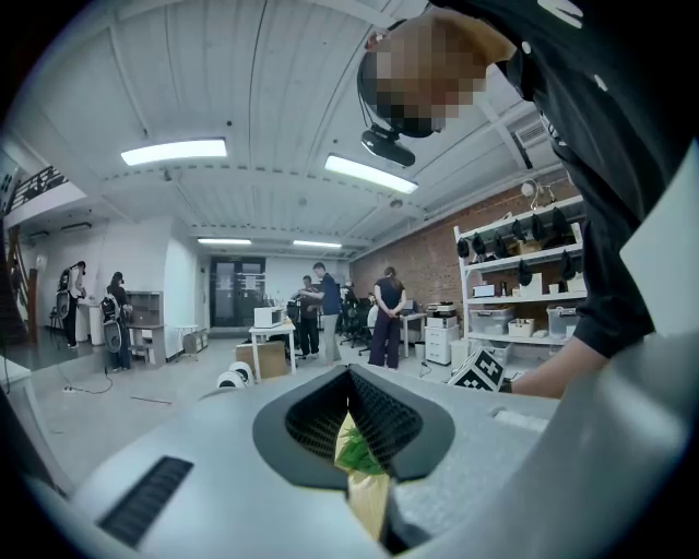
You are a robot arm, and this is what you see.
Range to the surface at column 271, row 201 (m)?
2.69 meters.

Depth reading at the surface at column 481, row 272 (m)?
2.12 meters.

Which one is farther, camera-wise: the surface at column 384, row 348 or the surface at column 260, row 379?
The surface at column 384, row 348.

